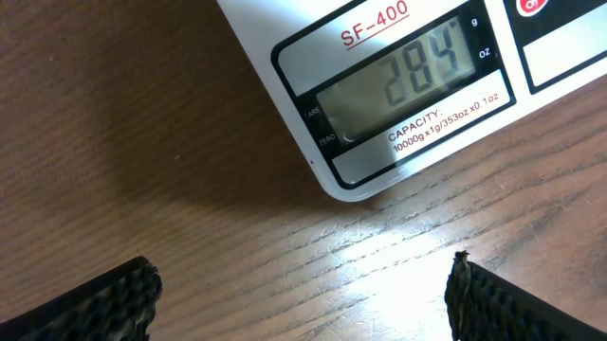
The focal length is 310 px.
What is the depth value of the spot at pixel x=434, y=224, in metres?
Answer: 0.133 m
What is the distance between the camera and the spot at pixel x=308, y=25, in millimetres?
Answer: 96 mm
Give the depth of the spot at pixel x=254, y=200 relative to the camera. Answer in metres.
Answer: 0.131 m
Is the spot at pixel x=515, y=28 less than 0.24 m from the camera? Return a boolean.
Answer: true
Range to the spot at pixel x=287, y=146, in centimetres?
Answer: 12.6 cm
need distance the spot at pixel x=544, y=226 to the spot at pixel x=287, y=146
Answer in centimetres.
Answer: 11.7 cm
